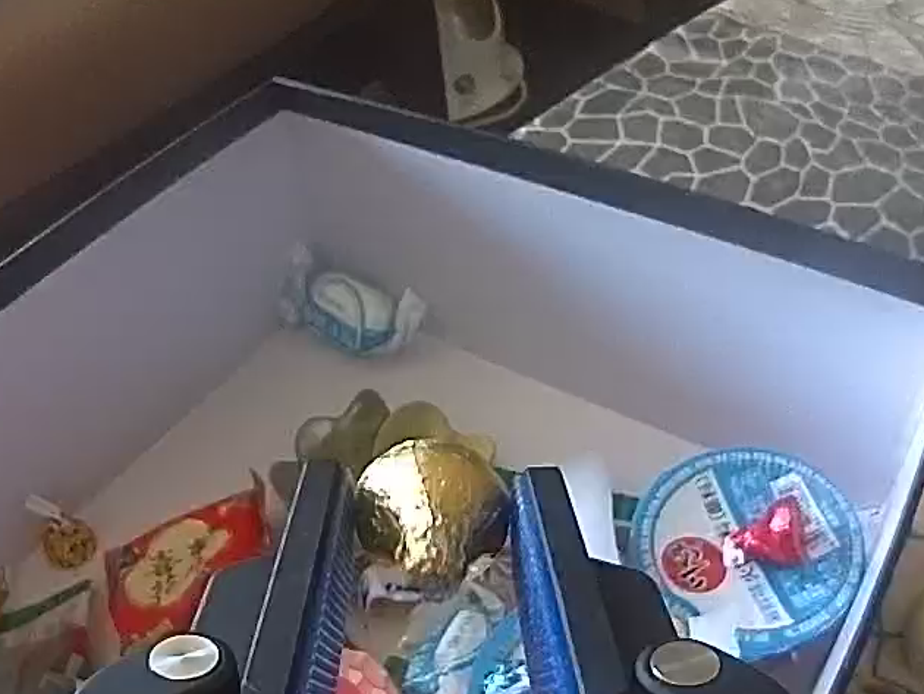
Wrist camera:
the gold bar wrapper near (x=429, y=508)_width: 0.020 metres
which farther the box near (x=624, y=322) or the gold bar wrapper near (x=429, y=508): The box
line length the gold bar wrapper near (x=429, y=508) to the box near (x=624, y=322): 0.226 metres
